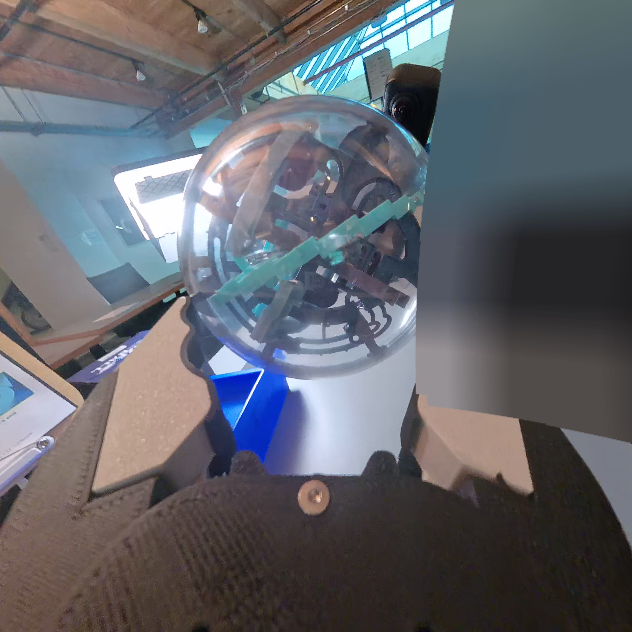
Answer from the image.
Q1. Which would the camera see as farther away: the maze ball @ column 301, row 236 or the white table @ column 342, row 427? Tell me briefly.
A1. The white table, I'd say.

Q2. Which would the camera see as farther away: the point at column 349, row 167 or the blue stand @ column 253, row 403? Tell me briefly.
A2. The blue stand @ column 253, row 403, I'd say.

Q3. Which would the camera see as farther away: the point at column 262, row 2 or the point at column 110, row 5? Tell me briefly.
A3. The point at column 262, row 2, I'd say.

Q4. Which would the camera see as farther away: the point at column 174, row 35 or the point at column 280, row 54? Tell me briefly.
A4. The point at column 280, row 54, I'd say.

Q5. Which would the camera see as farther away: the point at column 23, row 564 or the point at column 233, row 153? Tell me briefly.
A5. The point at column 233, row 153, I'd say.

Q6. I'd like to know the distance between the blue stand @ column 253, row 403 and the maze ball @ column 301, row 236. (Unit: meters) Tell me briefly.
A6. 0.32 m or so.

